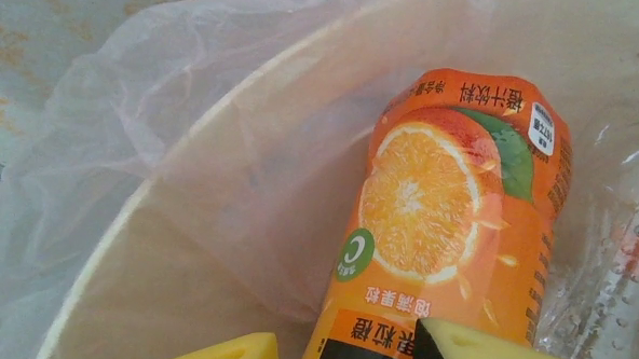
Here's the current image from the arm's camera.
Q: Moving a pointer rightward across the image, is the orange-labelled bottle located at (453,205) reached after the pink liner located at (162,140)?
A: Yes
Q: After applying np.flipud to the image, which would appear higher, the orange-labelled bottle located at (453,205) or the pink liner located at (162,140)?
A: The orange-labelled bottle
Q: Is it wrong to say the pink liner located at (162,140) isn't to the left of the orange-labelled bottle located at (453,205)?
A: Yes
